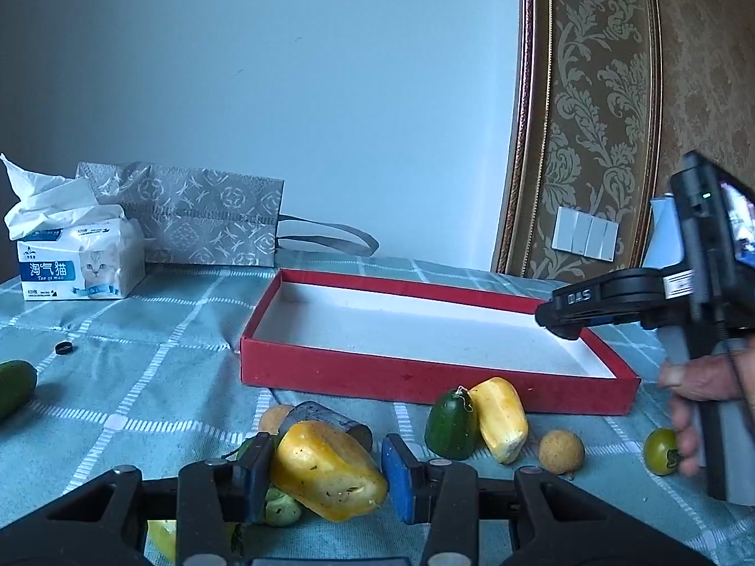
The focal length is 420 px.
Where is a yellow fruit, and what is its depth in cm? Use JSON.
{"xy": [327, 475], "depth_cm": 12.9}
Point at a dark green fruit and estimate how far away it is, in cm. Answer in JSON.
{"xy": [451, 425], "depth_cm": 21.9}
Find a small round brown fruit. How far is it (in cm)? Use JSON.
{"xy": [561, 452], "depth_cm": 21.0}
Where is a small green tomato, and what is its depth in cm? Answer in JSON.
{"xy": [661, 452], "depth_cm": 20.6}
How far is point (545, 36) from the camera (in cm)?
56.4
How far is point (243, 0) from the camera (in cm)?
60.9
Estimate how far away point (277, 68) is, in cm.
67.7
